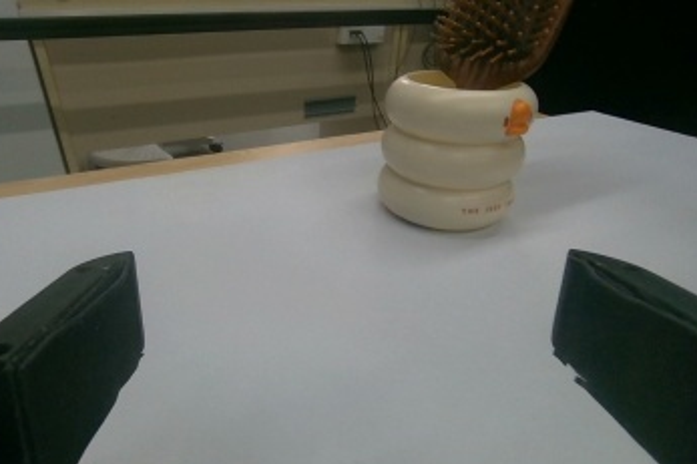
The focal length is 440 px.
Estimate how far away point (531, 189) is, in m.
0.379
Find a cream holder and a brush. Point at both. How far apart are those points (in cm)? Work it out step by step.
Cream holder: at (450, 137), depth ≈ 27.8 cm
Brush: at (495, 35), depth ≈ 28.1 cm
Difference across the image ≈ 7.4 cm
Depth difference = 28.1 − 27.8 = 0.3 cm
Distance = √(difference across the image² + depth difference²) = √(7.4² + 0.3²) = 7.4 cm
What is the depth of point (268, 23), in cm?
106.4
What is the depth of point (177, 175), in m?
0.402
